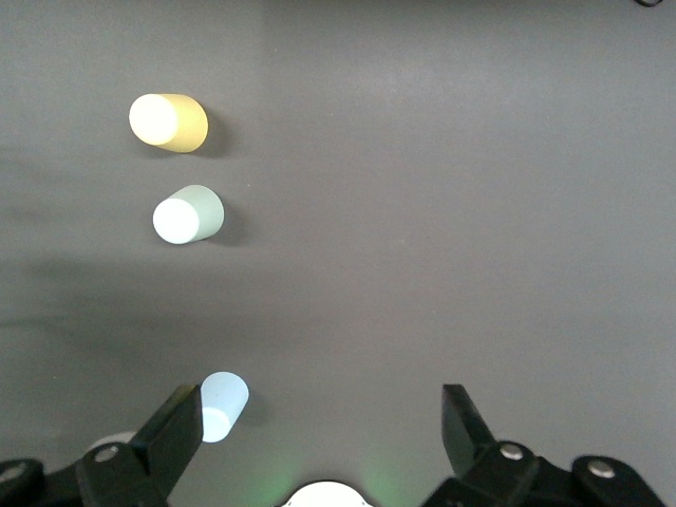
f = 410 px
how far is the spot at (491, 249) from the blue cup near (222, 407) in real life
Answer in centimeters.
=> Roughly 45.0 cm.
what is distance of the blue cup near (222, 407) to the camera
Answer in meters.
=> Maybe 0.573 m.
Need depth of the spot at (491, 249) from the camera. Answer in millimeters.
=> Depth: 604 mm.
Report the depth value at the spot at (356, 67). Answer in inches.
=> The depth is 21.2 in.
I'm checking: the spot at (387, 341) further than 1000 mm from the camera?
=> no
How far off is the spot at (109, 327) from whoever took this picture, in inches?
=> Close to 24.6 in.
